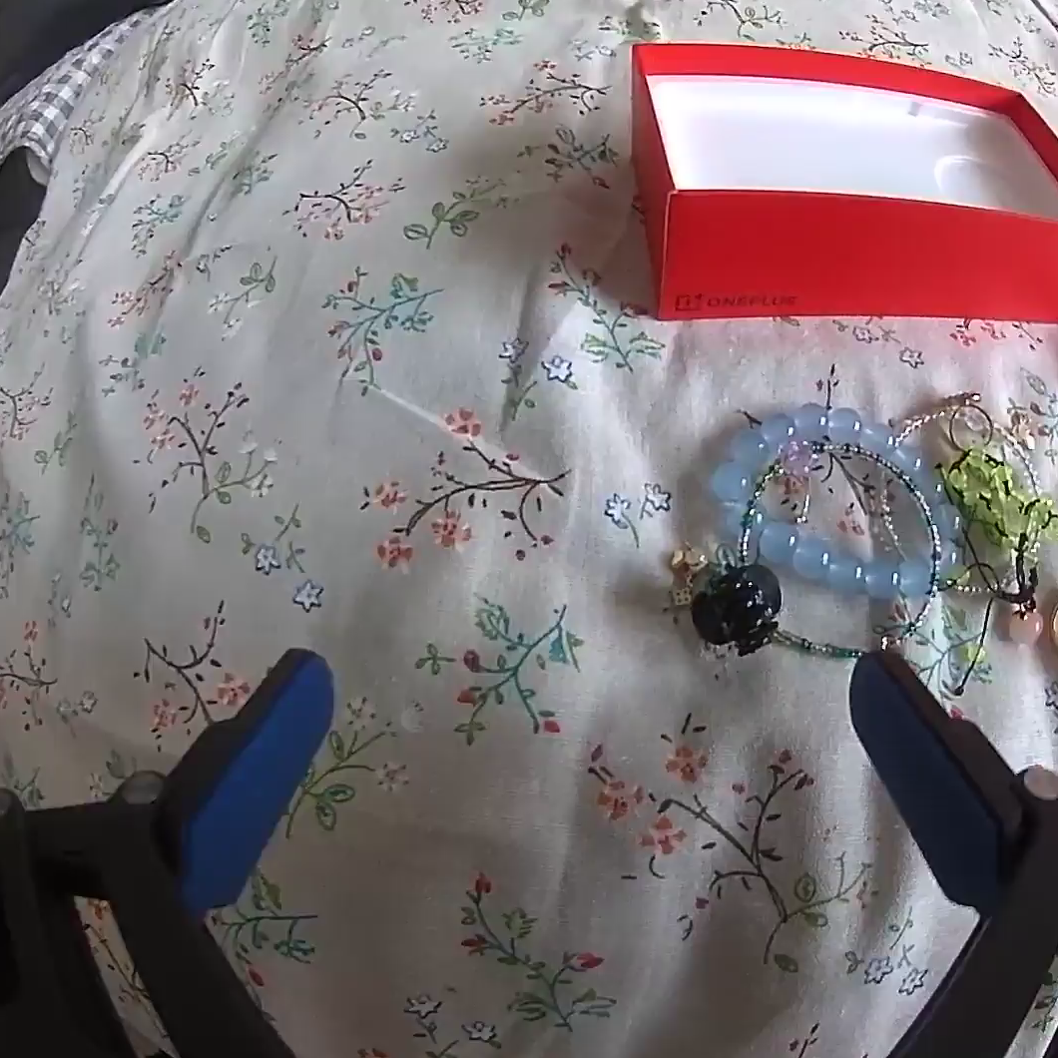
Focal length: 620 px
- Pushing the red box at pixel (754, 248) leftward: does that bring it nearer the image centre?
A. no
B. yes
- B. yes
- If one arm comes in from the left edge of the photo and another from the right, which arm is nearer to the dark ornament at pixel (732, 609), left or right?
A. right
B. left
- A. right
